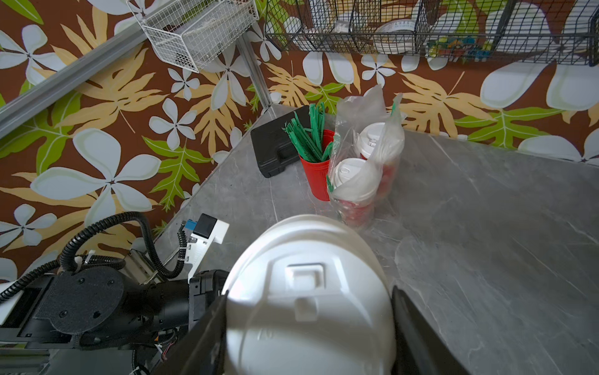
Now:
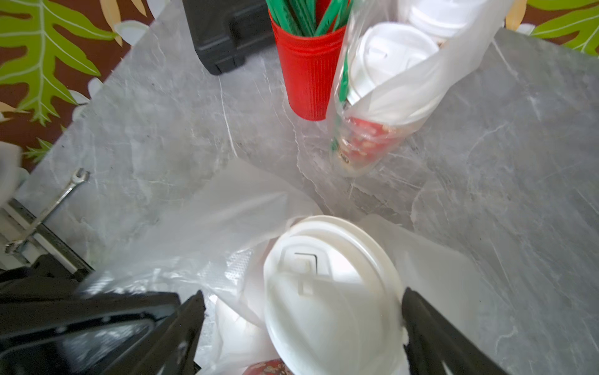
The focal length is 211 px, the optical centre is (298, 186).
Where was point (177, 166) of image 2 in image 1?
[242, 232]
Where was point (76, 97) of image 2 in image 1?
[185, 194]
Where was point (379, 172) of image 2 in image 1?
[371, 231]
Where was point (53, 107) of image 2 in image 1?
[173, 201]
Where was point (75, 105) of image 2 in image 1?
[183, 199]
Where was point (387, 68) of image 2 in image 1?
[347, 176]
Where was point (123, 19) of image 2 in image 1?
[217, 150]
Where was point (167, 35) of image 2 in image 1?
[240, 157]
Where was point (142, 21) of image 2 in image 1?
[226, 150]
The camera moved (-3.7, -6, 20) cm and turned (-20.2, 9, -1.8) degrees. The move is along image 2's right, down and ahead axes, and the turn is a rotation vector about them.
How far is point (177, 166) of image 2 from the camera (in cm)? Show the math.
Same point in image 1: (242, 232)
Lens distortion: small
Corrected for the turn = (242, 232) rotated by (20.2, -9, 1.8) degrees = (205, 155)
Shift in x = 205 - 177 = 28 px
Pixels from centre = 205 - 298 = -93 px
Depth = (focal length * move right - pixels from centre * move ahead) / shift = (211 * (-3.7) - (-93) * 20) / 28 = (-780.7 - (-1860)) / 28 = 1079.3 / 28 = 38.5 cm
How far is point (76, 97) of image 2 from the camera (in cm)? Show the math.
Same point in image 1: (185, 194)
Lens distortion: small
Corrected for the turn = (185, 194) rotated by (20.2, -9, 1.8) degrees = (130, 109)
Shift in x = 130 - 76 = 54 px
Pixels from centre = 130 - 298 = -168 px
Depth = (focal length * move right - pixels from centre * move ahead) / shift = (211 * (-3.7) - (-168) * 20) / 54 = (-780.7 - (-3360)) / 54 = 2579.3 / 54 = 47.8 cm
